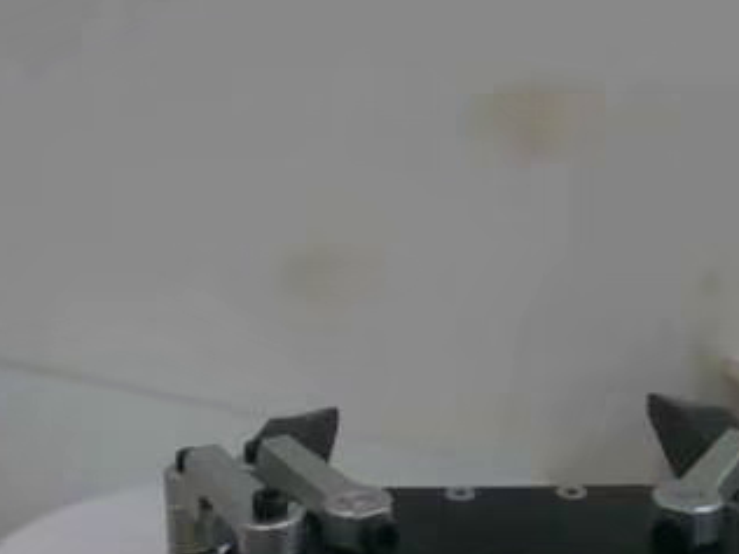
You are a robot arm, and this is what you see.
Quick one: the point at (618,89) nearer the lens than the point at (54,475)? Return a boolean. false
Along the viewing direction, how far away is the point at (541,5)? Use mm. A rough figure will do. 624 mm
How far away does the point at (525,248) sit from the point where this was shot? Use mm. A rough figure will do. 663 mm
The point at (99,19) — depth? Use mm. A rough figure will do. 643 mm
